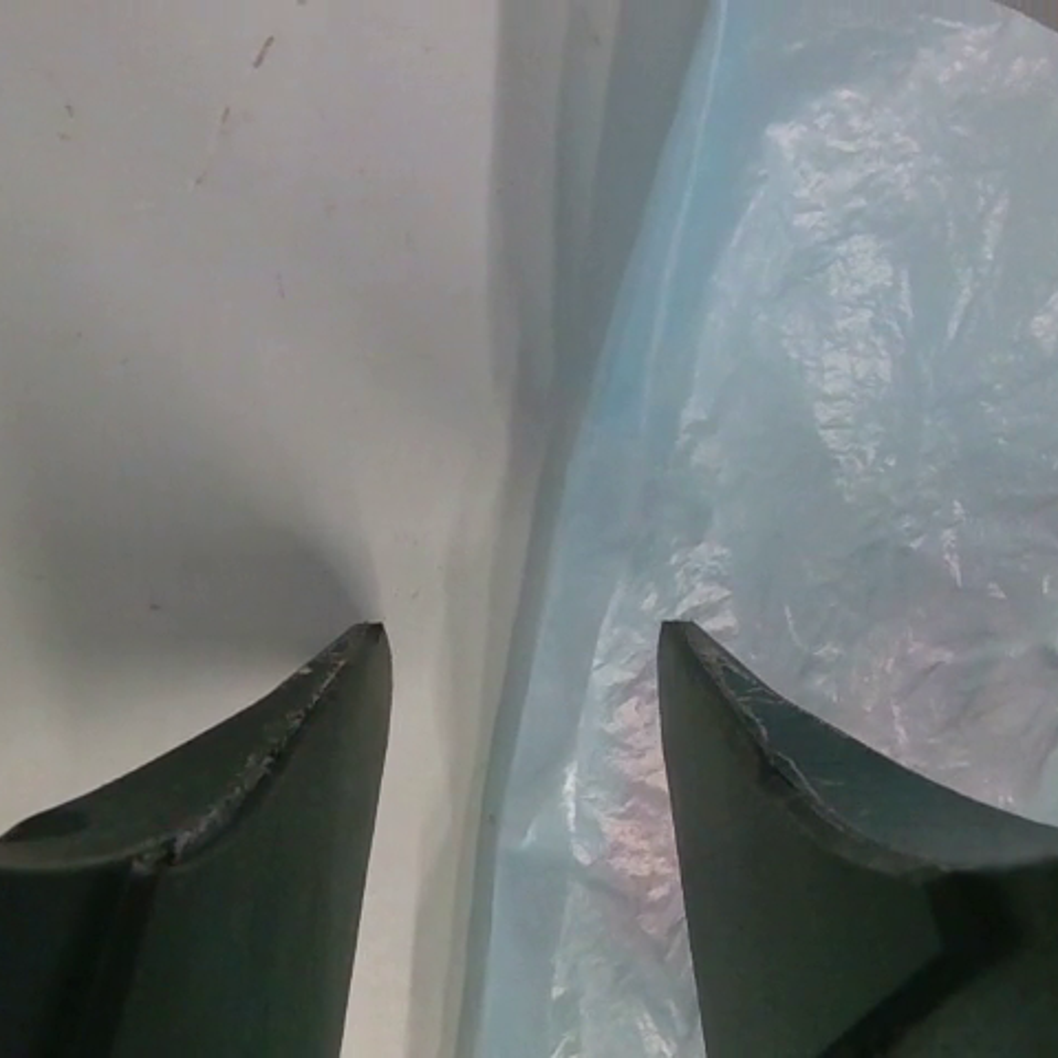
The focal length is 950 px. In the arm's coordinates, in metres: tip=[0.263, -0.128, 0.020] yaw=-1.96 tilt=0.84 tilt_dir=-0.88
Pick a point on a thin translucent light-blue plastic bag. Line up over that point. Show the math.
Thin translucent light-blue plastic bag: pixel (1023, 441)
Going straight down, the gripper lands at: (477, 629)
Gap right in the image ≈ 0.119 m
Gap up in the image ≈ 0.028 m
Image right, in the arm's axes = (cos(yaw), sin(yaw)) = (cos(-1.96), sin(-1.96)) = (-0.379, -0.925)
Image up, in the arm's axes = (-sin(yaw), cos(yaw)) = (0.925, -0.379)
Move = gap right × image right + gap up × image up = 0.119 × (-0.379, -0.925) + 0.028 × (0.925, -0.379) = (-0.019, -0.121) m
Target = tip + move = (0.263, -0.128) + (-0.019, -0.121) = (0.244, -0.249) m
Length of the move = √((-0.019)² + (-0.121)²) = 0.122 m
Already lined up (within 0.02 m)? 0.122 ≥ 0.02, so no
